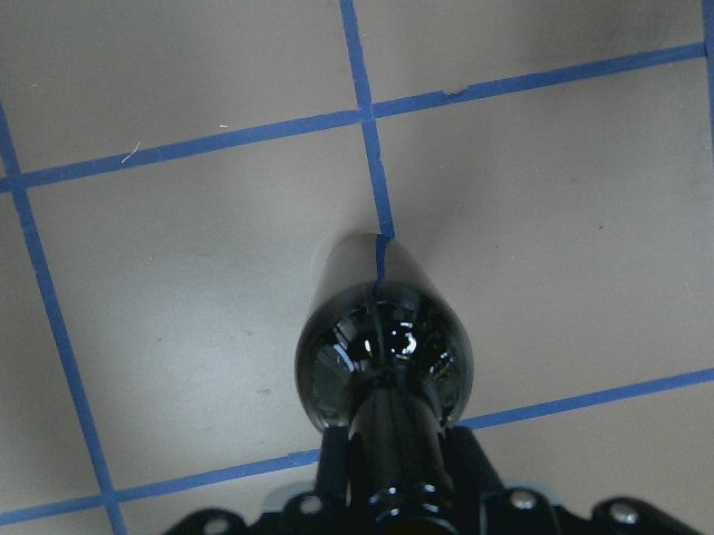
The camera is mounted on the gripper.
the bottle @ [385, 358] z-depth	18.5cm
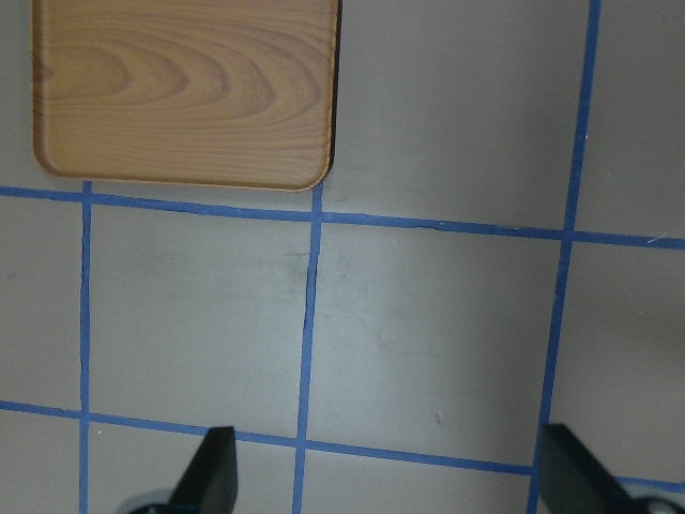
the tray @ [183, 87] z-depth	48.7cm
